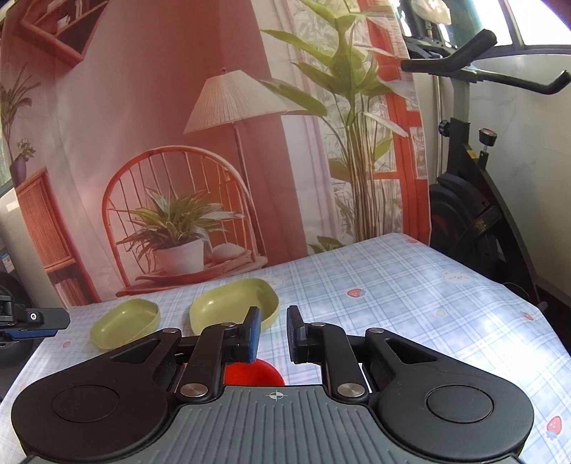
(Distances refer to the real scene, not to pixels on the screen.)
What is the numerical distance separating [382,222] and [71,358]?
832 mm

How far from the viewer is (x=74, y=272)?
66.4cm

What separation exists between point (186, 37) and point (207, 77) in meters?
0.129

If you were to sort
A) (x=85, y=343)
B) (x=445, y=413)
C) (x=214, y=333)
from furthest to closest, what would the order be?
(x=85, y=343) > (x=214, y=333) > (x=445, y=413)

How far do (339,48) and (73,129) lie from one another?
716mm

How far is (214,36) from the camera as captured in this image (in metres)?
0.466

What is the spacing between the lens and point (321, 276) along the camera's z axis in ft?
1.658

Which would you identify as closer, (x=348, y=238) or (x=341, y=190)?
(x=341, y=190)

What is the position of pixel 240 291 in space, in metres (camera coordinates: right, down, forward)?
(-0.061, 0.079, 0.493)

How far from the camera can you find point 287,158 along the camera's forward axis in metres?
0.614

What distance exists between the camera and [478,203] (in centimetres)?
56.7

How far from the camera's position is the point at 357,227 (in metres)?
0.705

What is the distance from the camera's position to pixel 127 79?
481mm

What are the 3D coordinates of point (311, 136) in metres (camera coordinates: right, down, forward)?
(0.093, -0.270, 0.596)

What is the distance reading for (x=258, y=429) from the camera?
0.146 feet

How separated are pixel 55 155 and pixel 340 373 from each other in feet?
2.714

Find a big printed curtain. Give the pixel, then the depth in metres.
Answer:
(160, 125), 0.542 metres

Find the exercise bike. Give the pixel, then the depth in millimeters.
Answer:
(471, 199), 592 millimeters
